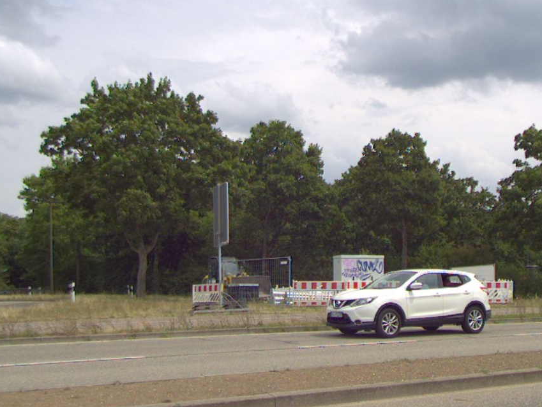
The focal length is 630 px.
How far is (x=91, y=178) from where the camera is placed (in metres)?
38.6

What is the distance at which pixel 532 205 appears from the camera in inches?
1568

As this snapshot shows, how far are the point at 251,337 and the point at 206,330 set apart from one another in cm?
230

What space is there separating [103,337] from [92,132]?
27118mm

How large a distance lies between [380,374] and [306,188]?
1675 inches

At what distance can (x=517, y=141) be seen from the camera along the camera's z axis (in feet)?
142

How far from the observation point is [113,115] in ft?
132

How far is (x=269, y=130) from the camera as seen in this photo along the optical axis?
49576 millimetres

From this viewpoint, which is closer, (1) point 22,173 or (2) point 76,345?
(2) point 76,345

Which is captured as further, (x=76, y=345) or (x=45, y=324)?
(x=45, y=324)

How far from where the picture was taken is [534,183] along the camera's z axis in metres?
41.1

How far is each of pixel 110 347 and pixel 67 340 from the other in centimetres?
202

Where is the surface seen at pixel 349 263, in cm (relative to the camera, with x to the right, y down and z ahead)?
(318, 234, 2529)

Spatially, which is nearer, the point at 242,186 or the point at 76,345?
the point at 76,345

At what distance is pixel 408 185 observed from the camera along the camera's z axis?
144 ft

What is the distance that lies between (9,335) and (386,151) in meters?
34.9

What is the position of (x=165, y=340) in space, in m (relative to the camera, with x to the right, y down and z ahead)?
(-2.14, 2.66, 12.51)

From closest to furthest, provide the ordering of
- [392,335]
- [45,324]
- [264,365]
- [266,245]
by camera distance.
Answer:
[264,365]
[392,335]
[45,324]
[266,245]

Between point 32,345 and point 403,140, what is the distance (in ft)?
125

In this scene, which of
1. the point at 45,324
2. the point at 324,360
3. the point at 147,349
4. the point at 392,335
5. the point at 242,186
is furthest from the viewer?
the point at 242,186

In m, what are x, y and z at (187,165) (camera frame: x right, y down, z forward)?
(-5.33, -2.25, 40.56)

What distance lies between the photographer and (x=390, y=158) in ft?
145

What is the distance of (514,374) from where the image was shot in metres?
7.76
